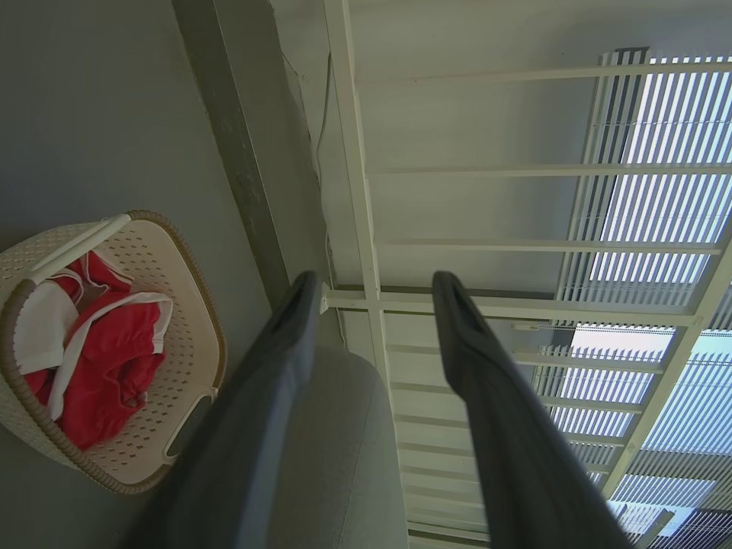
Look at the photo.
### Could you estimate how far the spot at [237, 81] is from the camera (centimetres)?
~66 cm

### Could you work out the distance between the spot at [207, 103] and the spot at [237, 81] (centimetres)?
~7 cm

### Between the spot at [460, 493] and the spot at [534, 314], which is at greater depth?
The spot at [460, 493]

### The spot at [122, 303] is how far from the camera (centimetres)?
~44 cm

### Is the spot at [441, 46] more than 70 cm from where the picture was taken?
Yes

